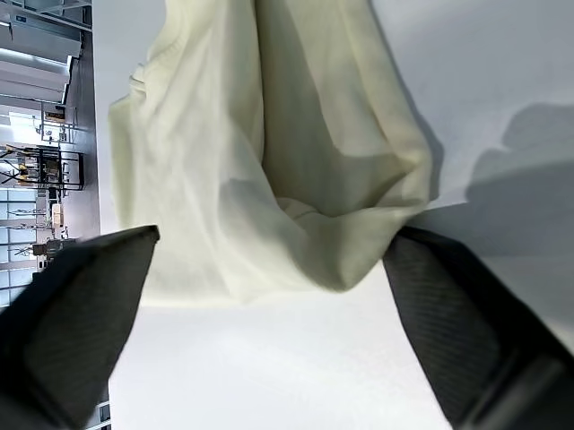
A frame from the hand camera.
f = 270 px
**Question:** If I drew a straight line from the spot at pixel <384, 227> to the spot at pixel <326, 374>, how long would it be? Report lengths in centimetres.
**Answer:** 7.9 cm

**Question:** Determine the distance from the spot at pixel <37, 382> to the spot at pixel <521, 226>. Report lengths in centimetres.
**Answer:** 11.5 cm

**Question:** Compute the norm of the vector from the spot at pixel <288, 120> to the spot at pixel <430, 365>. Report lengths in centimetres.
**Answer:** 9.7 cm

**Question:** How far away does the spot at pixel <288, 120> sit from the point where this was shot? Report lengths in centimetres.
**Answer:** 11.2 cm

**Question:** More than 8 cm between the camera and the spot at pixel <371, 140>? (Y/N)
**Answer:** Y

